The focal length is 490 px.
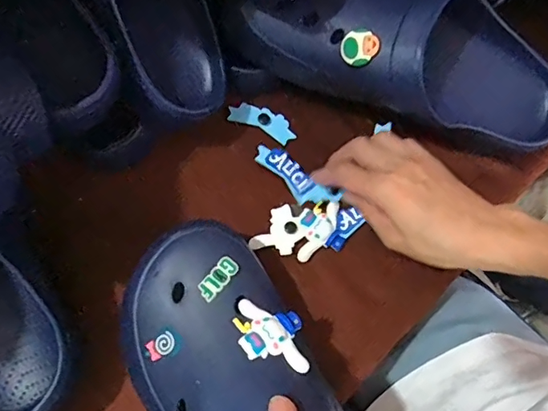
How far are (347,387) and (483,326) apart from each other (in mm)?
197

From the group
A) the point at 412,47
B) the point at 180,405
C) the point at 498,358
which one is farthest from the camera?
the point at 498,358

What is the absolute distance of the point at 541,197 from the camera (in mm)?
990

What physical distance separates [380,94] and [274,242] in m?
0.145

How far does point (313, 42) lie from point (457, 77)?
0.505 ft

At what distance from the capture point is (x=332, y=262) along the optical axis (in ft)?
1.333

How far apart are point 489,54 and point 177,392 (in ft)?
1.210

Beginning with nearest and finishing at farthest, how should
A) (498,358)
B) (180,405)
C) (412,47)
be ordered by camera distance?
(180,405) < (412,47) < (498,358)

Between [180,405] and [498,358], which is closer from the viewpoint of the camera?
[180,405]

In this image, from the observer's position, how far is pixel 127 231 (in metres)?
0.432

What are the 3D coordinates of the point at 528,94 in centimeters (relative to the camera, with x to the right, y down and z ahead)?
(22.0, -9.6, 42.4)

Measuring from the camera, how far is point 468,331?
0.494 m

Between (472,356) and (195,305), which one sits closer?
(195,305)

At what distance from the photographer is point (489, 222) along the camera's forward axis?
335 millimetres

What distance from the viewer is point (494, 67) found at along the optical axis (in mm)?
427

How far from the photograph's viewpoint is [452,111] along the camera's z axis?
44.2 centimetres

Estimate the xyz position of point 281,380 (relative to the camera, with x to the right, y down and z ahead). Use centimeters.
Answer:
(0.4, 10.5, 29.4)

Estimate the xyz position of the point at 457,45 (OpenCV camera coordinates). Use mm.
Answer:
(161, -140, 429)

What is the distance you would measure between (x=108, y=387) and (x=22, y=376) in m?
0.071

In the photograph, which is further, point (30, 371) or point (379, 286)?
point (379, 286)

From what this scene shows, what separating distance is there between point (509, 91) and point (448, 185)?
13.5 centimetres

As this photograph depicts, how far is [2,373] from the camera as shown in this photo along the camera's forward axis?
0.336m

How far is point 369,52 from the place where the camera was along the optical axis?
35.2cm
